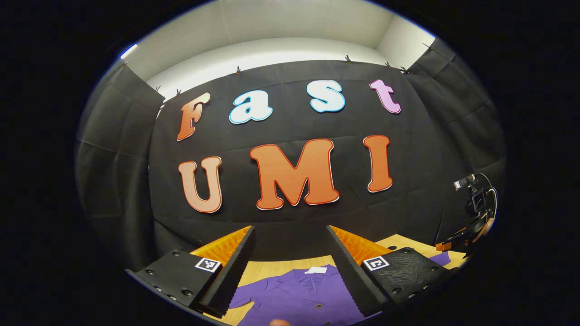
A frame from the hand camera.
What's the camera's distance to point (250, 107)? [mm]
It's roughly 719 mm from the lens.
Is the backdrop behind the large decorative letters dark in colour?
Yes, the backdrop behind the letters is black.
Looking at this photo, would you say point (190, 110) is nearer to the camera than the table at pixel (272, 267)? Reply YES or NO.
NO
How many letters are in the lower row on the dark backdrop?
Three letters
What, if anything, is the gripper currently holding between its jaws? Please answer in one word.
Nothing
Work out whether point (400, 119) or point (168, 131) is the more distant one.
My answer is point (168, 131).
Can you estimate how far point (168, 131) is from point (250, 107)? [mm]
Approximately 691 mm.
